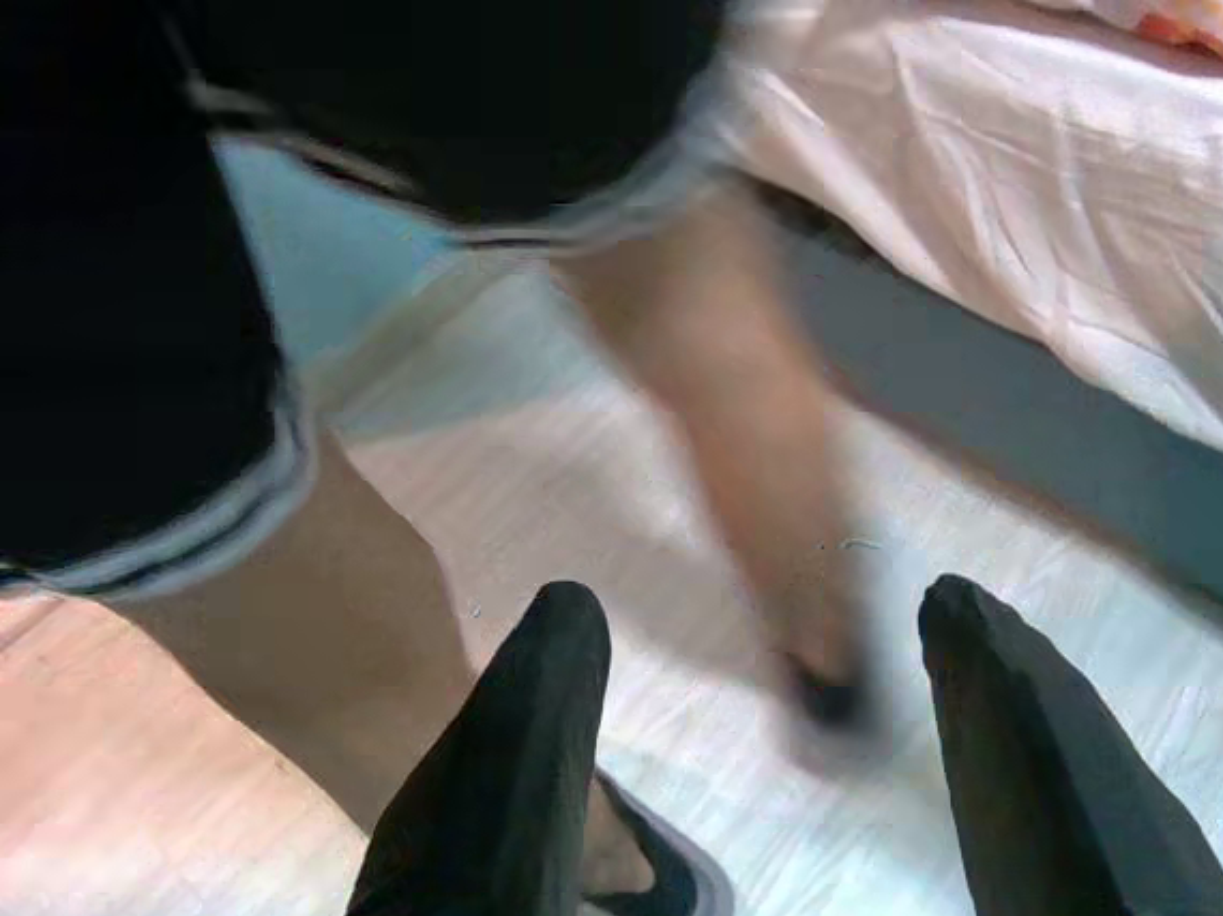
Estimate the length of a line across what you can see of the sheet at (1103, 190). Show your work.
Real size ≈ 19.8 cm
Opposite edges: (1032, 338), (1171, 53)
Size in pixels = sqrt((1171 - 1032)^2 + (338 - 53)^2) = 317 px
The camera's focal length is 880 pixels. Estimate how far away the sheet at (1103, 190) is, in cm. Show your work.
Depth = focal length * real size / size in pixels = 880 * 19.8 / 317 = 55.0 cm
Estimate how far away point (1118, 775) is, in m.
0.07
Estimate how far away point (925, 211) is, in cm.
64.0
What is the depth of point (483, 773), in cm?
7.0
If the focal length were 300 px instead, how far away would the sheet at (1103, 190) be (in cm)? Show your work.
Depth = focal length * real size / size in pixels = 300 * 19.8 / 317 = 18.7 cm
